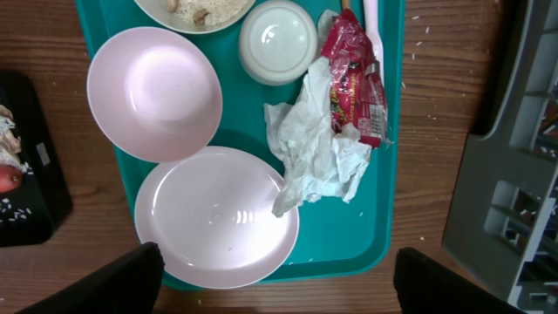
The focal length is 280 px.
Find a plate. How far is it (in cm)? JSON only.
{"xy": [207, 193], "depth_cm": 33.2}
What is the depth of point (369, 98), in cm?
26.6
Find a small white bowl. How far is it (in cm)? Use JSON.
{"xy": [277, 44], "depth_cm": 20.4}
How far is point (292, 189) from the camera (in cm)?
30.0
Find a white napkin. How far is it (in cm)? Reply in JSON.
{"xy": [324, 157], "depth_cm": 28.2}
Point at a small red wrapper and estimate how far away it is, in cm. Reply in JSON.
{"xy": [357, 94], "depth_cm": 27.5}
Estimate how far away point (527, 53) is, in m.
0.255
